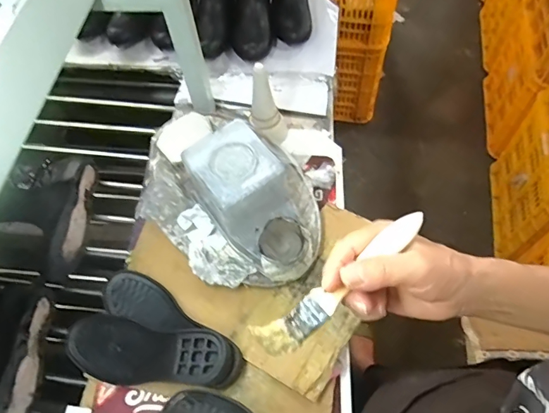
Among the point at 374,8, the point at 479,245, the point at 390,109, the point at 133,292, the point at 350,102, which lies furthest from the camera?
the point at 390,109

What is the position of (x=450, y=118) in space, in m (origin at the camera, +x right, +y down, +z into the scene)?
(0.736, -0.366, 1.802)

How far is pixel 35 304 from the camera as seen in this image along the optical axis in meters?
0.626

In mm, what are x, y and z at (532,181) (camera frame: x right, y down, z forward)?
(725, -70, 1210)

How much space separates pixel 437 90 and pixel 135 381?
66.12 inches

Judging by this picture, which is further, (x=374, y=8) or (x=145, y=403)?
(x=374, y=8)

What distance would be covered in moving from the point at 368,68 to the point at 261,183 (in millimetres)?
1074

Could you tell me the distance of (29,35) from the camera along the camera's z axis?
444 mm

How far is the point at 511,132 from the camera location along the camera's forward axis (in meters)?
1.431

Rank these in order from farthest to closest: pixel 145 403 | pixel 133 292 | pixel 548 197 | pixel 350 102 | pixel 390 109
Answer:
pixel 390 109
pixel 350 102
pixel 548 197
pixel 133 292
pixel 145 403

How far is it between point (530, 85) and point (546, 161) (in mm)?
327

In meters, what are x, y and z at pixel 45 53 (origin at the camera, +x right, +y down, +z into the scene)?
(-0.249, -0.166, 0.469)

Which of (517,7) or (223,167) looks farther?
(517,7)

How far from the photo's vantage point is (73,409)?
1.813 ft

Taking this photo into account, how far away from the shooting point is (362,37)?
4.482 ft

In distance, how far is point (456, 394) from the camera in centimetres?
40.5

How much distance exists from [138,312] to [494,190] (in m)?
1.301

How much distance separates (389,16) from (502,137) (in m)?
0.592

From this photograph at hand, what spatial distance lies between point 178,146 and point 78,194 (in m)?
0.179

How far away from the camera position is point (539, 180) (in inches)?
46.15

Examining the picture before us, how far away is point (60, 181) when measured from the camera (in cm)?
72.4

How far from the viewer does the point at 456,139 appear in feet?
5.789

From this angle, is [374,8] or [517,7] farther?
[517,7]
